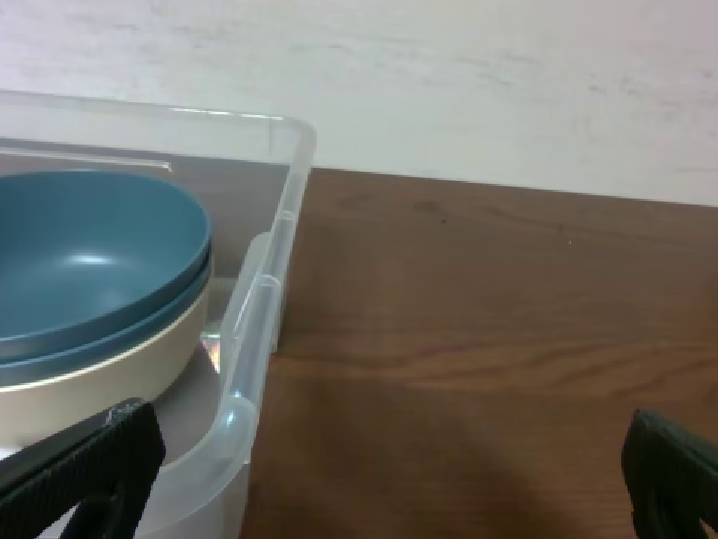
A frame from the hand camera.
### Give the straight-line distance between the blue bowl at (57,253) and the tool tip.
Approximately 31.0 cm.

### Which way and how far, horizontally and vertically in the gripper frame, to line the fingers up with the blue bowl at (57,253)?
Left: 21.5 cm; down: 5.1 cm.

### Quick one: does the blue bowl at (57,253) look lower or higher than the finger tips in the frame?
Higher.

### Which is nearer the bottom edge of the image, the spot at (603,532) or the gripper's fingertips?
The spot at (603,532).

